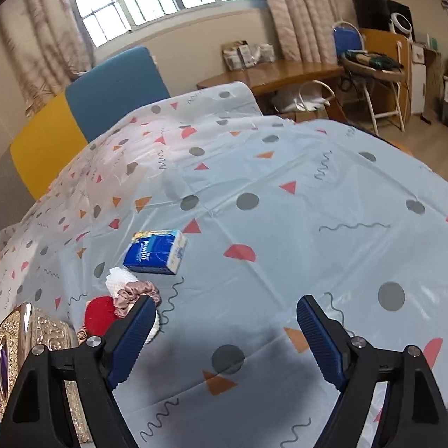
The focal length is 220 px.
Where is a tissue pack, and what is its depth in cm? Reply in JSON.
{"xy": [155, 254], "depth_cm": 25.2}
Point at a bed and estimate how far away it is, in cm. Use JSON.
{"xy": [301, 210], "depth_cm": 25.9}
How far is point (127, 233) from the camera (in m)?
0.32
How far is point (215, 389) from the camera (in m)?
0.16
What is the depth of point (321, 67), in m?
0.65
